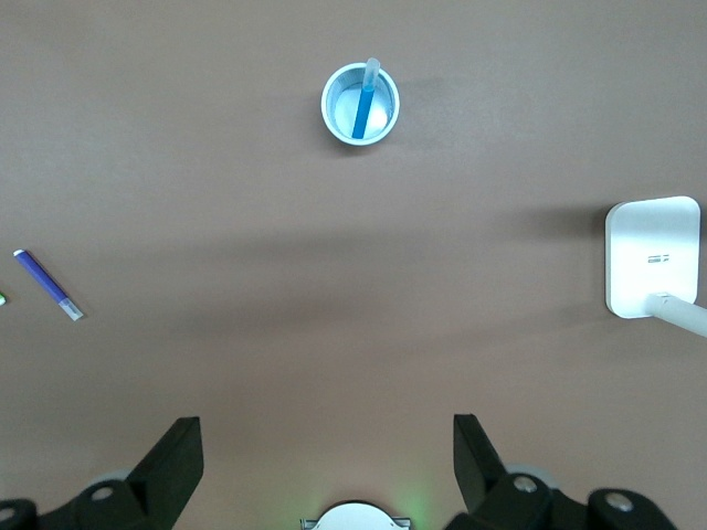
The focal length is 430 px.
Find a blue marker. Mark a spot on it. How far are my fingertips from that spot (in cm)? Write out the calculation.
Where the fingertips would meet: pixel (327, 422), depth ≈ 16.4 cm
Blue marker: pixel (30, 264), depth ≈ 63.9 cm
Forward = object depth - fingertip depth = 63.9 - 16.4 = 47.5 cm
Right of the fingertips ≈ -48.1 cm
Down from the fingertips ≈ -6.3 cm
Distance = √(forward² + right² + down²) = √(47.5² + (-48.1)² + (-6.3)²) = 67.9 cm
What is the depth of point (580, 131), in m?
0.576
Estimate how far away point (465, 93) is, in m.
0.572
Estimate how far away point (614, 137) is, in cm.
57.6
